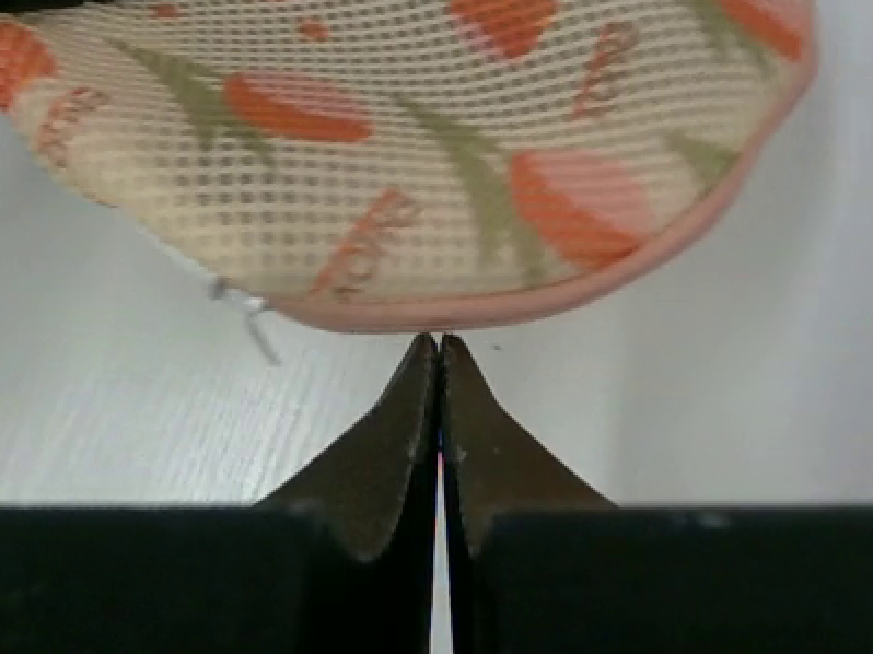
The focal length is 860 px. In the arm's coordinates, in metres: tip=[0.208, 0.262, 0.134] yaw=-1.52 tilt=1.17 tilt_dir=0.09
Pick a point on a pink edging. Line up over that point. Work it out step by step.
Pink edging: pixel (502, 309)
Where the gripper would land: (476, 427)
Gap right in the image ≈ 0.011 m
Gap up in the image ≈ 0.008 m
Image right, in the arm's axes = (cos(yaw), sin(yaw)) = (cos(-1.52), sin(-1.52)) = (0.051, -0.999)
Image up, in the arm's axes = (-sin(yaw), cos(yaw)) = (0.999, 0.051)
Move = gap right × image right + gap up × image up = 0.011 × (0.051, -0.999) + 0.008 × (0.999, 0.051) = (0.009, -0.011) m
Target = tip + move = (0.208, 0.262) + (0.009, -0.011) = (0.217, 0.251) m
Distance to move = √(0.009² + (-0.011)²) = 0.014 m
Already lined up (within 0.02 m)? 0.014 < 0.02, so yes
